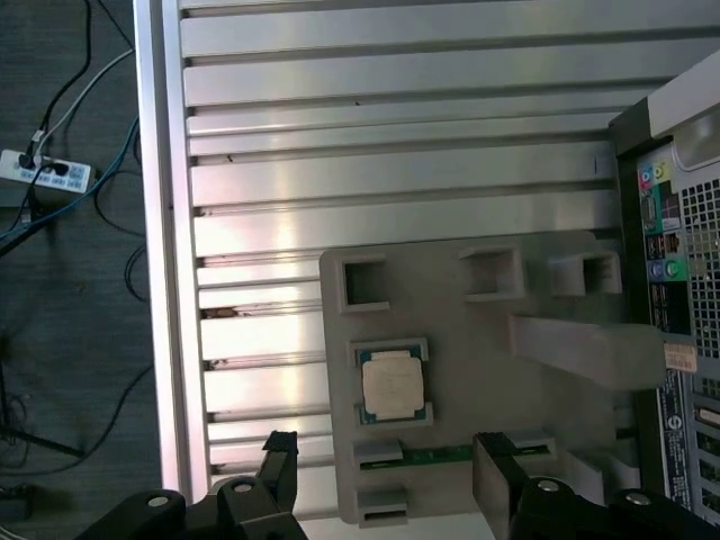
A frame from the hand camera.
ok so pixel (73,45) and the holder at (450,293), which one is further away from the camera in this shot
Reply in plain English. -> It would be pixel (73,45).
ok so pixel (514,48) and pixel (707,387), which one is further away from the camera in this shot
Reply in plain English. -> It would be pixel (514,48).
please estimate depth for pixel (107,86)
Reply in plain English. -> Roughly 117.3 centimetres from the viewpoint.
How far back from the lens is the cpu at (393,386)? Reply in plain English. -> Somewhere near 32.2 centimetres.
